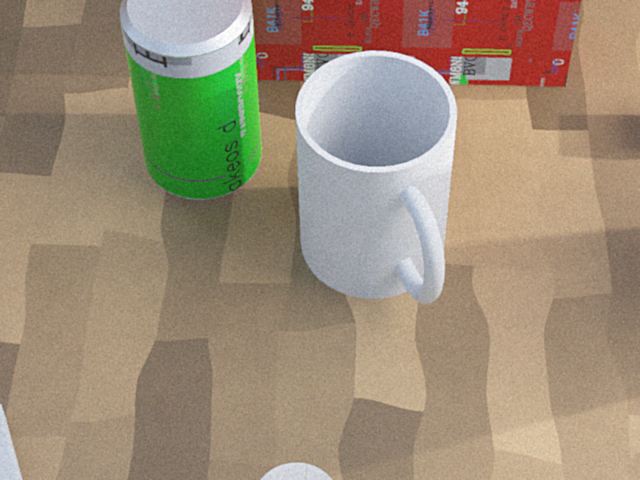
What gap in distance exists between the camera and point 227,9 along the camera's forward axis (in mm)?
713

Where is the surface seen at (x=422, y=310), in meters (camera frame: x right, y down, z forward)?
(0.054, 0.037, 0.752)

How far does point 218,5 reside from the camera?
0.71 meters

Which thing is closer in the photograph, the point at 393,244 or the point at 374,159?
the point at 393,244

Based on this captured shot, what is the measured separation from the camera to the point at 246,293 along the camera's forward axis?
0.76 meters

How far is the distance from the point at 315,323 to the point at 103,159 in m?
0.16

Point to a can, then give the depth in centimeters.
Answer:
(194, 93), 72.2 centimeters

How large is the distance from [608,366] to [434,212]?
0.391 feet

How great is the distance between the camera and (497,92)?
84.1cm

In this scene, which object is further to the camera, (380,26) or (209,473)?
(380,26)

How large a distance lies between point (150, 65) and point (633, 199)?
277 mm

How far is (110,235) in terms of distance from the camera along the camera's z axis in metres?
0.78

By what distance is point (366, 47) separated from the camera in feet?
2.70

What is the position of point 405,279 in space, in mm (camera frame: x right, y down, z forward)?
(43, 20, 730)

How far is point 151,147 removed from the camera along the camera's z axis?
772 mm

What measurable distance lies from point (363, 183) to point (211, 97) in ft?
0.33

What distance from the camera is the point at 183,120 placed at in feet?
2.42
